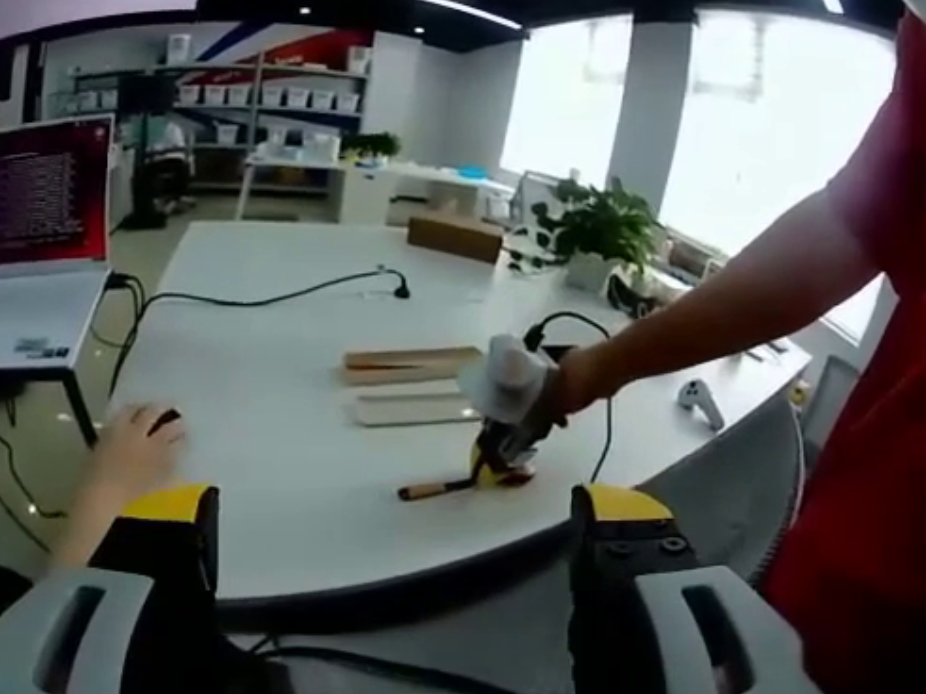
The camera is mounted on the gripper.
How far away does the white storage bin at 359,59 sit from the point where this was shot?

approximately 526.0 centimetres

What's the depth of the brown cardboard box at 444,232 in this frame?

approximately 124.6 centimetres

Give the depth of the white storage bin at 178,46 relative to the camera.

approximately 444.8 centimetres

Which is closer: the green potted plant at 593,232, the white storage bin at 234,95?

the green potted plant

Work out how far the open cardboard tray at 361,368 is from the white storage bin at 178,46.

approximately 668.5 centimetres

